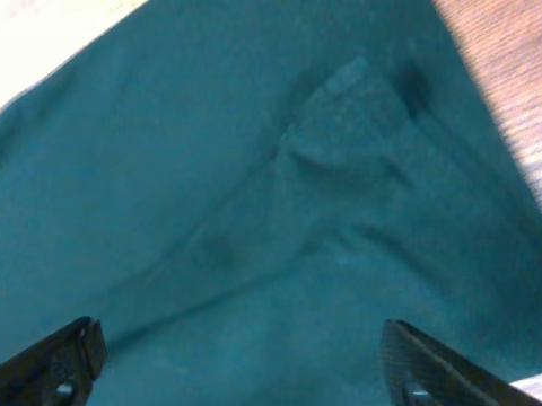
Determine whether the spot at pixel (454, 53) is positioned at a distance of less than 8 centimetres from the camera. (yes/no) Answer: No.
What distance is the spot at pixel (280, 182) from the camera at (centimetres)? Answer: Its depth is about 20.7 centimetres.
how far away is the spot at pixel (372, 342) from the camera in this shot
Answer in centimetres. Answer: Its depth is about 18.5 centimetres.
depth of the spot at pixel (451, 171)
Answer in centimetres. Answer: It's 18.1 centimetres away.
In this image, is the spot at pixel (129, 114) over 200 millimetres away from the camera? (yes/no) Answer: Yes.
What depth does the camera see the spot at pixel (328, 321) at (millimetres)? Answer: Roughly 192 millimetres from the viewpoint.
